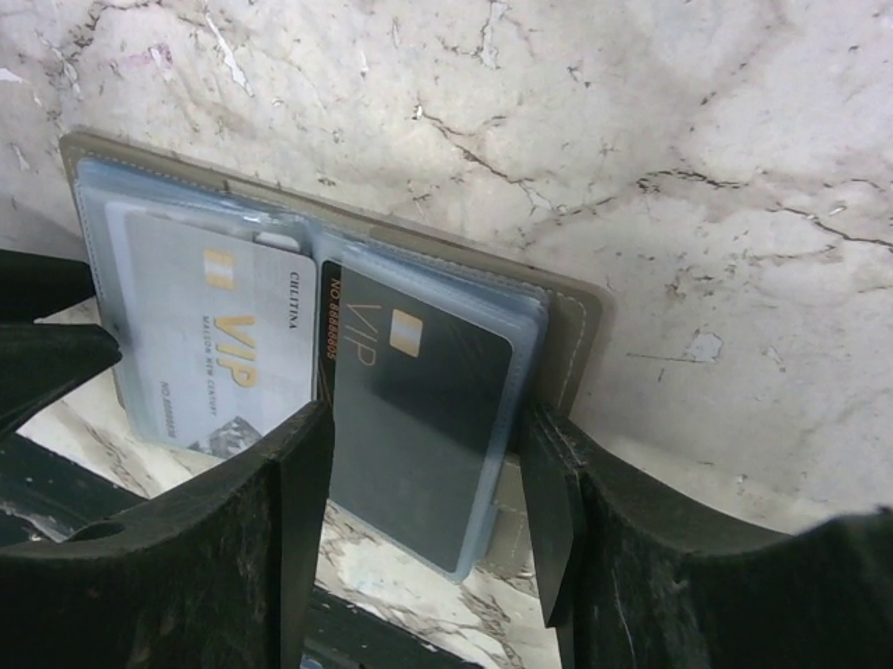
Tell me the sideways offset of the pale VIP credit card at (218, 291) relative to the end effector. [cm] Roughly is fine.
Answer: 6 centimeters left
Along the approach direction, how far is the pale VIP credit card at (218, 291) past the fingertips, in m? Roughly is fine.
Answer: 0.03 meters
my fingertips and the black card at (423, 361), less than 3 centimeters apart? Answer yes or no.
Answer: yes
